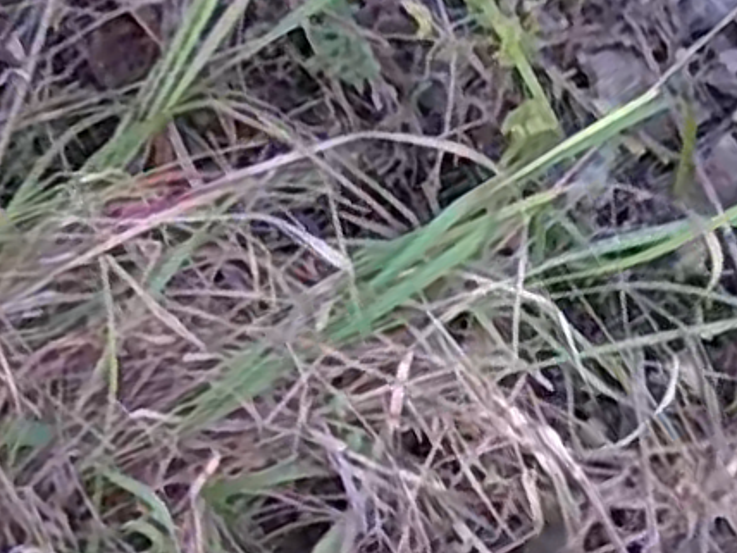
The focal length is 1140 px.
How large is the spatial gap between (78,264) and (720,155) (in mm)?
449

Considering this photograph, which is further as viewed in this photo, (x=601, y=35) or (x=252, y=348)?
(x=601, y=35)

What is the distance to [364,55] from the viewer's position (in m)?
0.687

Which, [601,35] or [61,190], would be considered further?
[601,35]

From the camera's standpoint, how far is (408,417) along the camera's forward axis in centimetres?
65.0

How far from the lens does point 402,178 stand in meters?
0.747

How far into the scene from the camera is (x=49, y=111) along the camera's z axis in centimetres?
70.4

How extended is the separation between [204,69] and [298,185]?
95mm

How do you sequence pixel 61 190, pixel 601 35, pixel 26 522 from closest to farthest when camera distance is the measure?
pixel 26 522 < pixel 61 190 < pixel 601 35

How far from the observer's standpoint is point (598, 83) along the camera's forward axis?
79.8 cm

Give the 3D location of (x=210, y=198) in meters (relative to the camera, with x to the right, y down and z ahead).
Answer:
(-0.086, -0.042, 0.623)

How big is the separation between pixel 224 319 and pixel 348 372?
80 mm

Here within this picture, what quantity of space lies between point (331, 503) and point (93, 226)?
0.759ft

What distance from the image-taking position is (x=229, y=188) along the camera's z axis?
623 mm

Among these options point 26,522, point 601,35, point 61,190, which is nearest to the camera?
point 26,522

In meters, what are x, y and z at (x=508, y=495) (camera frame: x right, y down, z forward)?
(0.084, 0.131, 0.678)

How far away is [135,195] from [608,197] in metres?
0.334

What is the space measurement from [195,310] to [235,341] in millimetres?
28

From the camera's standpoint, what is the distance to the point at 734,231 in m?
0.770

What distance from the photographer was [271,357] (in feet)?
2.068

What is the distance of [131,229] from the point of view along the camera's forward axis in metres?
0.608

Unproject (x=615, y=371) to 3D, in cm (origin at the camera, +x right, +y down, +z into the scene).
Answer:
(15.1, 5.8, 69.3)
